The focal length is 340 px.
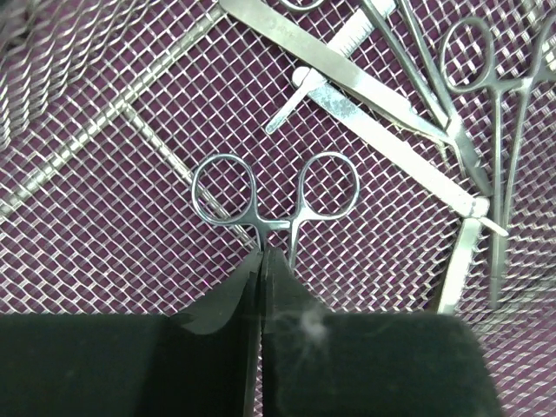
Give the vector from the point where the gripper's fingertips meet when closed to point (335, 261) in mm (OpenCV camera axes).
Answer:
(34, 5, 16)

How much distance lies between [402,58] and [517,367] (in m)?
0.17

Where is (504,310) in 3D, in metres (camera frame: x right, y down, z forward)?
(0.125, 0.054, 0.188)

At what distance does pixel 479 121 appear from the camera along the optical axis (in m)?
0.15

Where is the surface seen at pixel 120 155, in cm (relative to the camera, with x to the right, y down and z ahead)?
(-6.6, -2.3, 13.8)

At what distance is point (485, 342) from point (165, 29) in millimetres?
225

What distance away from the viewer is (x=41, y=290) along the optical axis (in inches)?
5.92

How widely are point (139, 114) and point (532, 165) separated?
179 mm

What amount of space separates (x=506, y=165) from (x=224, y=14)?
14.1 cm

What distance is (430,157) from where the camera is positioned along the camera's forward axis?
15.3 centimetres

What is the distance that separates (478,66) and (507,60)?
0.044ft

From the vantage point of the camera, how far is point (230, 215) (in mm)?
151

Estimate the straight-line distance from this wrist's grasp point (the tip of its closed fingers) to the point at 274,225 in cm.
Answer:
1.4

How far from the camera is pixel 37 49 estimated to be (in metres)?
0.12

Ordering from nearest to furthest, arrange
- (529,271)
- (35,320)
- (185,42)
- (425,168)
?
(35,320), (185,42), (425,168), (529,271)

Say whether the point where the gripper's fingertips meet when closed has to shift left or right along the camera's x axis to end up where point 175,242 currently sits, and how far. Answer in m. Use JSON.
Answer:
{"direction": "left", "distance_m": 0.040}

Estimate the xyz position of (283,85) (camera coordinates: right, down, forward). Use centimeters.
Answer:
(0.1, -5.2, 13.7)

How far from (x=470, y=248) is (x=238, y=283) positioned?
4.93 inches

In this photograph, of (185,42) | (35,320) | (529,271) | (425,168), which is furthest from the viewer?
(529,271)

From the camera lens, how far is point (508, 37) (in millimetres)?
141

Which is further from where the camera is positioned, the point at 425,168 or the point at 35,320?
the point at 425,168

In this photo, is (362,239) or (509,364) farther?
(509,364)

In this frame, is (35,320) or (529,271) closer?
(35,320)

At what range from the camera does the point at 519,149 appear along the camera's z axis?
153 millimetres

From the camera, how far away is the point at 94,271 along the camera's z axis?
150 millimetres

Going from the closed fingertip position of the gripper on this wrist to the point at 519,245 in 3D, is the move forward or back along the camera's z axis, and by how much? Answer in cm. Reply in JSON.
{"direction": "forward", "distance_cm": 2.5}

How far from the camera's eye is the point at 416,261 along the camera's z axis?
171 millimetres
